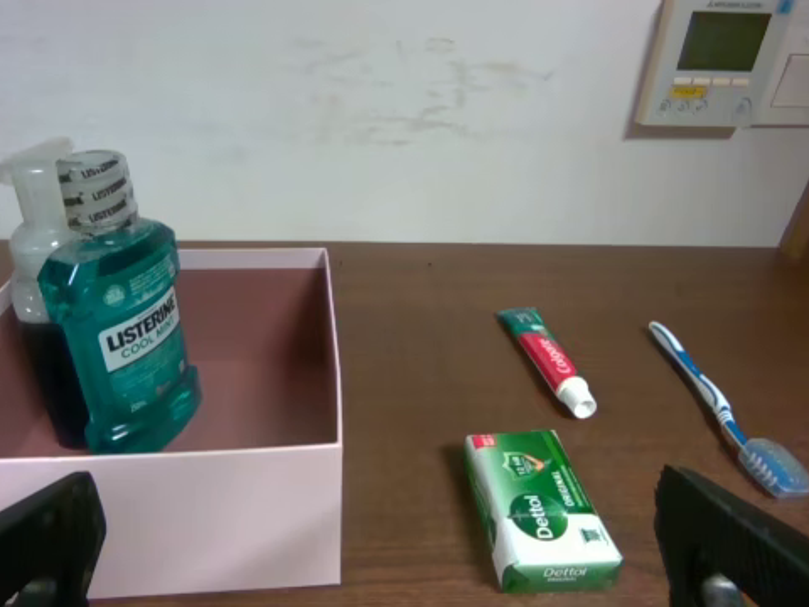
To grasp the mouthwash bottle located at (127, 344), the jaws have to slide left.
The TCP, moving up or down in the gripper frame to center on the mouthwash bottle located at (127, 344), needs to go 67 mm down.
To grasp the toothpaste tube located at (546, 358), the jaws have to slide right.
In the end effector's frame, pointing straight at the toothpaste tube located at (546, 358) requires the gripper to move down.
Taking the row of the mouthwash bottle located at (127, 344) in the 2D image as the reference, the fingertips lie below it.
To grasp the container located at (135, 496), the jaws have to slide left.
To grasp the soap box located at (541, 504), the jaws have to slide right.
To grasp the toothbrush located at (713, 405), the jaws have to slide right.
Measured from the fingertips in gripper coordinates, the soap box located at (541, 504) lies 88 mm right, 135 mm down and 135 mm forward.
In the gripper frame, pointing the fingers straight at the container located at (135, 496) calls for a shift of 91 mm left and 88 mm down.
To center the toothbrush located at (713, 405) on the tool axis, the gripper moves 242 mm right and 152 mm down.
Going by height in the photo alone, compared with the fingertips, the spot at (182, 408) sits higher.
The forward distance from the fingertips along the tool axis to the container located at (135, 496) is 91 mm.
